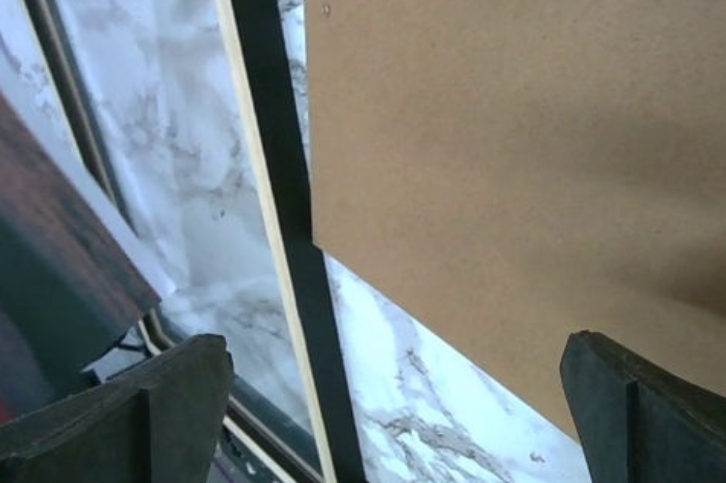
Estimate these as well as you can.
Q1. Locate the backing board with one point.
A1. [615, 125]

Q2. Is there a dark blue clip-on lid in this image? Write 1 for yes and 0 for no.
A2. 0

